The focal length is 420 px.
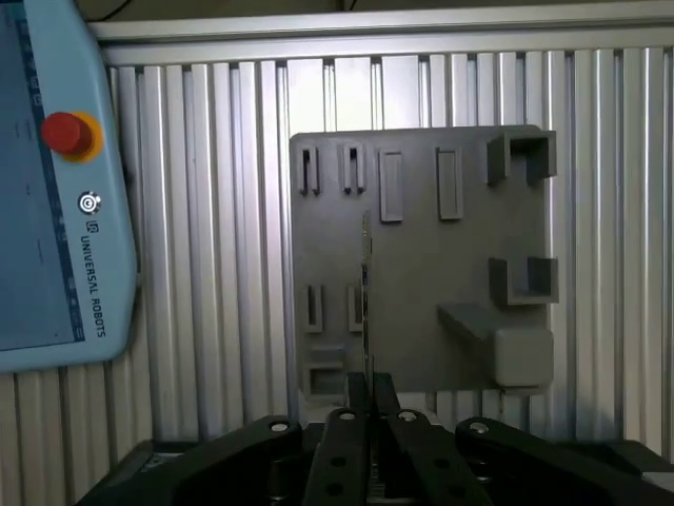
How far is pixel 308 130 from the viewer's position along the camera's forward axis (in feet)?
1.136

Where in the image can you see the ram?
(365, 286)

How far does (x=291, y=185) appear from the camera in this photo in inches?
13.40

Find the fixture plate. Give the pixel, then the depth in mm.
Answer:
(421, 274), 339 mm

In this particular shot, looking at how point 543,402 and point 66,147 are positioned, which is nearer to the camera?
point 66,147

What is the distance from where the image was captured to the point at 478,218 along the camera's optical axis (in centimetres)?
33.7

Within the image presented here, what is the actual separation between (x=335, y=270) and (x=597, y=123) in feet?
0.825

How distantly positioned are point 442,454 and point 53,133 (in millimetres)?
333

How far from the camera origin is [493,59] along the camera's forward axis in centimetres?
34.2

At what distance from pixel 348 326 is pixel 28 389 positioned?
283 mm

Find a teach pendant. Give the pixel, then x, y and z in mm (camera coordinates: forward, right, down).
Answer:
(53,211), at (318, -219, -36)

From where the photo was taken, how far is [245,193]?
0.349 metres

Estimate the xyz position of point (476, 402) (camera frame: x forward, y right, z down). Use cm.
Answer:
(35.1, 11.9, 12.3)

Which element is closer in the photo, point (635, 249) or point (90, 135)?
point (90, 135)

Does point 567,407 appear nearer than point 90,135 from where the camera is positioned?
No

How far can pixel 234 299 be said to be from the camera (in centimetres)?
35.1

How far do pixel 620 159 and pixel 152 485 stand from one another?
0.403 meters

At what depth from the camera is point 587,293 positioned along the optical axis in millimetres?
347

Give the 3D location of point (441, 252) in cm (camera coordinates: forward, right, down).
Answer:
(33.8, 8.6, -0.4)

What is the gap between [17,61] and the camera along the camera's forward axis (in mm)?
310
